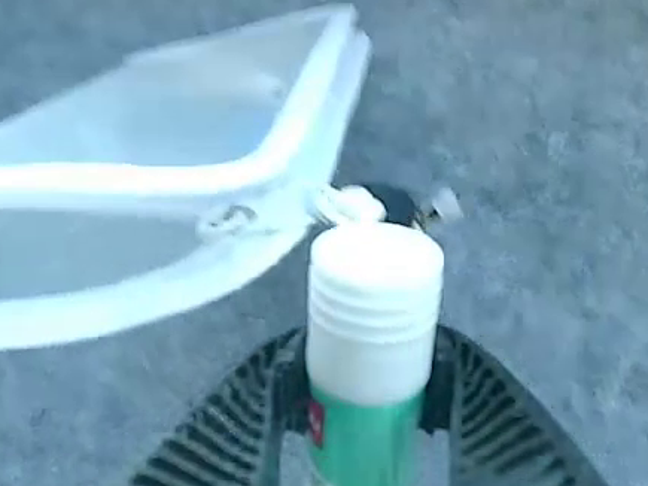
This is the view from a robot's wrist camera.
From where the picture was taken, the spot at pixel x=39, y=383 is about 37 centimeters away.
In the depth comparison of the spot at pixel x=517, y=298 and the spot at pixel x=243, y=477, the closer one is the spot at pixel x=243, y=477.
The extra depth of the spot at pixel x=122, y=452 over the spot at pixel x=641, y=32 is 8 centimeters.
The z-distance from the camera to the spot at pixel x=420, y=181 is 30 centimeters.
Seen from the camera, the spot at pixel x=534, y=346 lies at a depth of 28 centimeters.
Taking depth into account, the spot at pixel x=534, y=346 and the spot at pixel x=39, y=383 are 26 centimeters apart.
